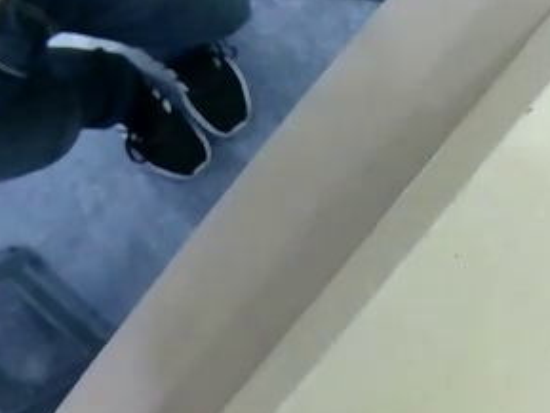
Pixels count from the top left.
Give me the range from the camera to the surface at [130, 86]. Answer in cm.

Approximately 107.1 centimetres.

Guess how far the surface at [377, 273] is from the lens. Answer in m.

Roughly 0.162 metres from the viewpoint.

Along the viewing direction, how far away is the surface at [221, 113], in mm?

It's about 1129 millimetres away.

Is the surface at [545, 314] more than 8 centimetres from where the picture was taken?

Yes.

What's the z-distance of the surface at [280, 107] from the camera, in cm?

Its depth is about 117.2 centimetres.

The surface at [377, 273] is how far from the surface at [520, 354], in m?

The distance is about 0.039 metres.

